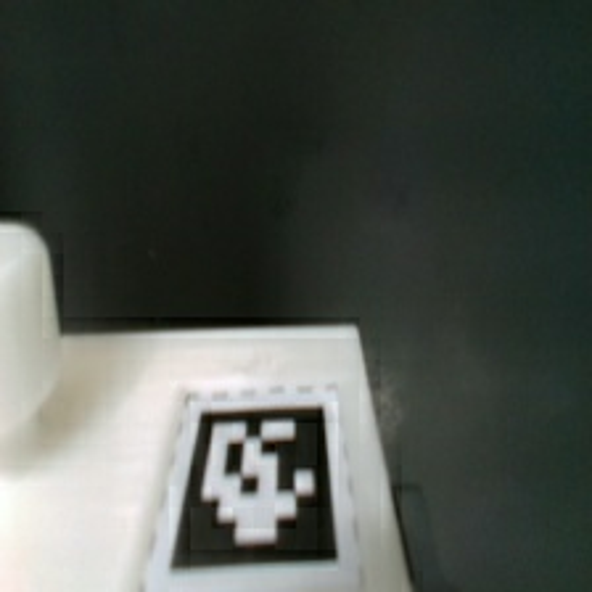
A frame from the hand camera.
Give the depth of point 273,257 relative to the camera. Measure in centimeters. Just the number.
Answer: 13.0
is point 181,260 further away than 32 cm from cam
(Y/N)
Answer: N
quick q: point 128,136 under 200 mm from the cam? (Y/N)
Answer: Y
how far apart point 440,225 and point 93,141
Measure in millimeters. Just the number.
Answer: 103
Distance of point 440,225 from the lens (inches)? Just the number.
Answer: 5.1
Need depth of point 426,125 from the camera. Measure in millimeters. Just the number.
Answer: 122
